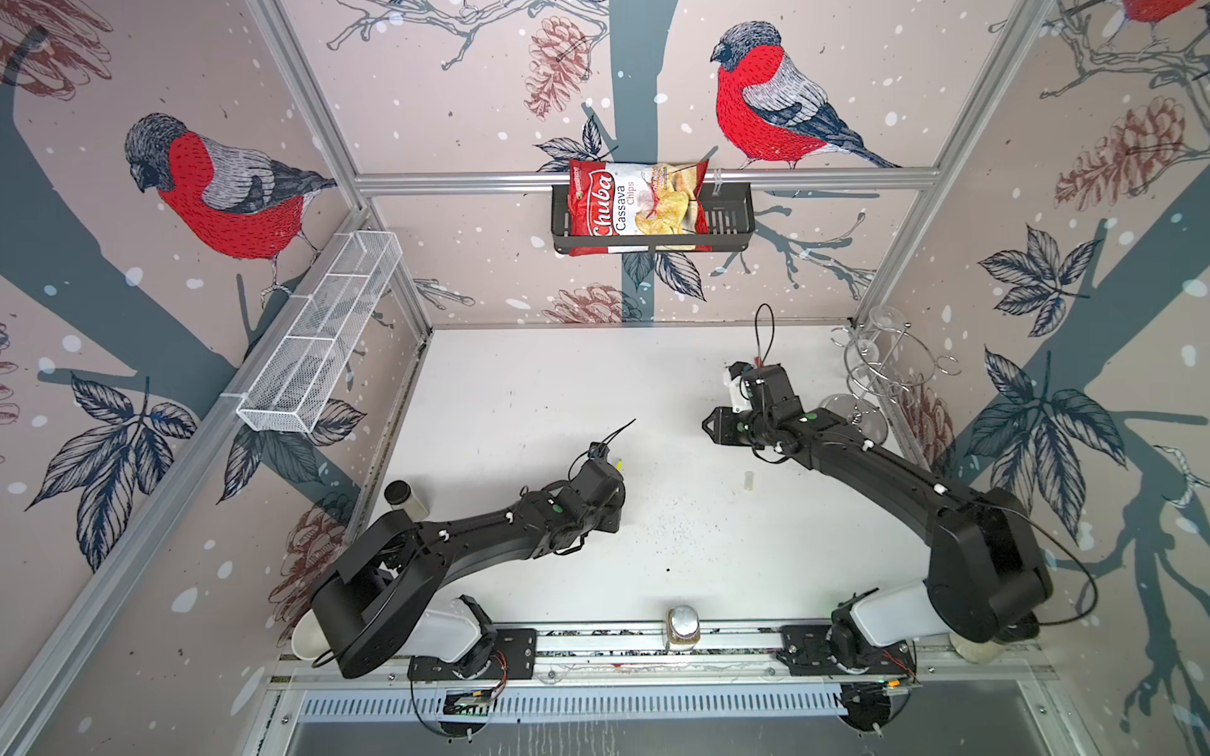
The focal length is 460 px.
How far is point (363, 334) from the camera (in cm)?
80.4
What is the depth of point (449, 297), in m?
1.206
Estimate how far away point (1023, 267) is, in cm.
74.8
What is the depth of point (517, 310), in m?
1.239
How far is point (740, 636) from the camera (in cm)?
77.2
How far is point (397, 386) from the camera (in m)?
1.169
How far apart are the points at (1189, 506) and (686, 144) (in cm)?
89.5
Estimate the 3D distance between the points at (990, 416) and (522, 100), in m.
1.036
